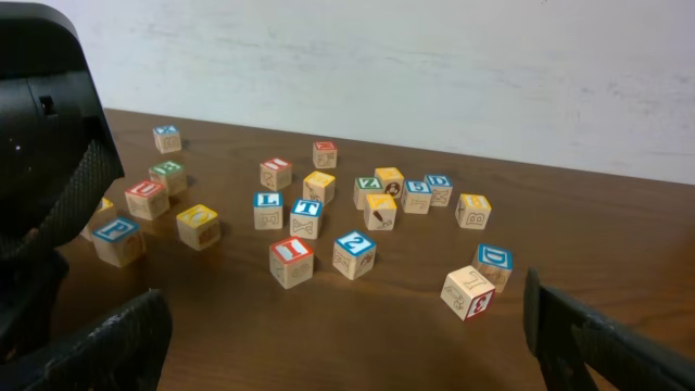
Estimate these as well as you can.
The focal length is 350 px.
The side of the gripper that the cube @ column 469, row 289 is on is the right.
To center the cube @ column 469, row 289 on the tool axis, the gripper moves 105mm to the right and 126mm down.
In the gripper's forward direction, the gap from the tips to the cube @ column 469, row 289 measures 166mm.
